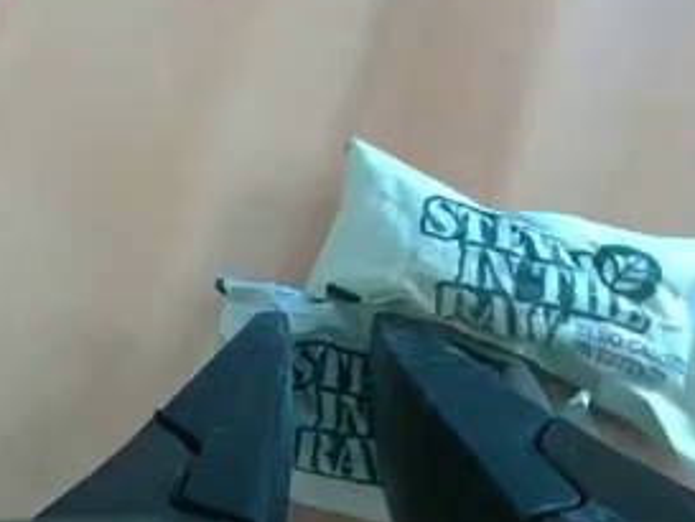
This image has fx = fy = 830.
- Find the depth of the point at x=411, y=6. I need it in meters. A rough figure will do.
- ~0.13 meters
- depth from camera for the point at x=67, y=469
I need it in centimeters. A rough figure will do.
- ~11 centimeters
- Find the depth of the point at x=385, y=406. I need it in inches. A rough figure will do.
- ~4 inches
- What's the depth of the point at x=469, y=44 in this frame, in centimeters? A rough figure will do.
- ~13 centimeters
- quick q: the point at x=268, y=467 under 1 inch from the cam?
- No
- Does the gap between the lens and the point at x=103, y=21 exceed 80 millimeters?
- Yes
